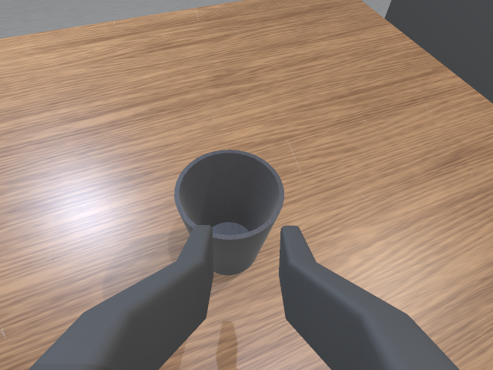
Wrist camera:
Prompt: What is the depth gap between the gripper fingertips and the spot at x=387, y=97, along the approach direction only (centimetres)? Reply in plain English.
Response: Projected onto the approach axis, the distance from the fingertips to the spot at x=387, y=97 comes to 30.3 centimetres.

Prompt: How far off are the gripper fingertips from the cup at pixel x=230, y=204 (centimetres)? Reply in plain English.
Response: Right now, the cup at pixel x=230, y=204 is 14.2 centimetres from the gripper tips.

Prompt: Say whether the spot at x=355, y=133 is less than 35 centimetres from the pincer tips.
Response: Yep

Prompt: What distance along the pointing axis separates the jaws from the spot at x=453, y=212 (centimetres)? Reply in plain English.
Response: The remaining forward travel before the fingers are even with the spot at x=453, y=212 is 17.2 centimetres.

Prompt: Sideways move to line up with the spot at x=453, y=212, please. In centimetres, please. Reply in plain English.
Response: For the fingers to line up with the spot at x=453, y=212, the hand should shift 18.9 centimetres to the right.

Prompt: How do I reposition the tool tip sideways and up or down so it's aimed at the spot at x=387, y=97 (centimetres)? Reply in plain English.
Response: Aligning the claw with the spot at x=387, y=97 in the end effector's frame takes 16.8 centimetres to the right and 3.6 centimetres up.

